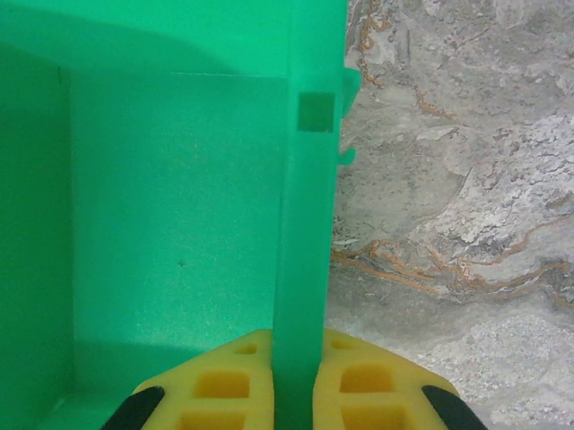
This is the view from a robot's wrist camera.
**How much distance lies between the spot at (249,266) and the spot at (235,322), point to point (cm)? Answer in a sentence.**
The spot at (249,266) and the spot at (235,322) sit about 2.6 cm from each other.

**The spot at (100,49) and the spot at (235,322): which is further from the camera? Answer in a sentence.**
Of the spot at (100,49) and the spot at (235,322), the one farther from the camera is the spot at (235,322).

**From the camera, how far is the spot at (369,339) (cm)? Answer in a sentence.**
Seen from the camera, the spot at (369,339) lies at a depth of 15.8 cm.

**Okay, the spot at (158,282) versus the spot at (14,81): which one's closer to the camera? Answer in a sentence.**
Between the spot at (158,282) and the spot at (14,81), the lens is nearest to the spot at (14,81).

**How far from the spot at (14,81) is the spot at (369,339) (cm)? Answer in a sentence.**
From the spot at (369,339) to the spot at (14,81) it is 17.3 cm.

**In three-dimensional space, how far apart are the spot at (100,49) and the spot at (158,282) (cm)? Answer in a sentence.**
The vector from the spot at (100,49) to the spot at (158,282) has a length of 9.4 cm.

**Looking at this photo, what's the depth of the spot at (249,266) (cm)? Answer in a sentence.**
The estimated depth of the spot at (249,266) from the camera is 15.0 cm.

